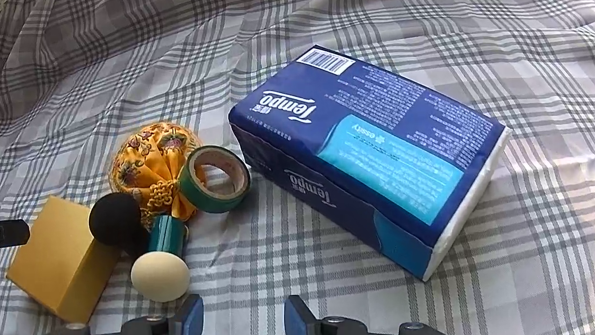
Which way, left or right in the camera's view, would the green tape roll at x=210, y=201 move if kicked on the side turned away from the tissue pack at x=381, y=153? Right.
Once the image is turned upside down by a half-turn rotation, is the green tape roll on the left or right of the tissue pack? Right.
If you need the longer item, which of the tissue pack or the green tape roll should you not choose? The green tape roll.
For a product photo, which of the green tape roll or the tissue pack would need the bigger light tent? The tissue pack.
